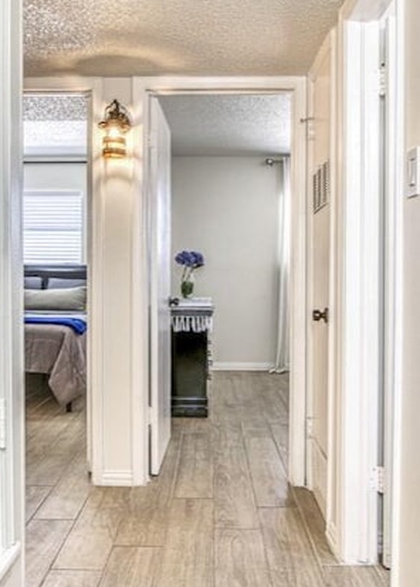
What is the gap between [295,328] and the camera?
355cm

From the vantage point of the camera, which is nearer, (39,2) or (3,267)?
(3,267)

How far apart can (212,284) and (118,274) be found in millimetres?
4012

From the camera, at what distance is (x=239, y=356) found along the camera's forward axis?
24.8 feet

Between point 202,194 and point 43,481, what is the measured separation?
14.7 ft

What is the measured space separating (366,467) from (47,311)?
4.46m

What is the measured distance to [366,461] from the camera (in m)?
2.56

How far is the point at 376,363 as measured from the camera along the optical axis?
258 centimetres

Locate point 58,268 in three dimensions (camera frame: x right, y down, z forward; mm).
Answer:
(-1671, -265, 7524)

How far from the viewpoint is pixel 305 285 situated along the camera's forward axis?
352cm

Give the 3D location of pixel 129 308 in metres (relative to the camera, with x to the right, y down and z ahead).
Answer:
(-0.41, 0.08, 3.51)

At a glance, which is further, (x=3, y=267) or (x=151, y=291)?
(x=151, y=291)

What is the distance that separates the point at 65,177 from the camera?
7.73 metres

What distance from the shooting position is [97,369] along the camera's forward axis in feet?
11.5

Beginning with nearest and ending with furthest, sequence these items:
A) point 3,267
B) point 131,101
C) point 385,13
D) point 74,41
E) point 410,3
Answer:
point 3,267
point 410,3
point 385,13
point 74,41
point 131,101

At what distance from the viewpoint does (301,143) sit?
3517 mm

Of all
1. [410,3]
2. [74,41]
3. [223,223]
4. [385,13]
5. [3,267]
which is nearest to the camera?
[3,267]

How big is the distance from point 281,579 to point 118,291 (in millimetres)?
1675

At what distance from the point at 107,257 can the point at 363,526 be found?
179cm

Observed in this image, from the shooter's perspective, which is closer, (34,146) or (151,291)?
(151,291)

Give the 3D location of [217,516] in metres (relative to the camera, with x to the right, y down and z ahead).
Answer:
(0.03, 1.00, 3.05)

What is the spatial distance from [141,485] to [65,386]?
2197 mm

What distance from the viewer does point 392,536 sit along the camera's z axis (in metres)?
1.83
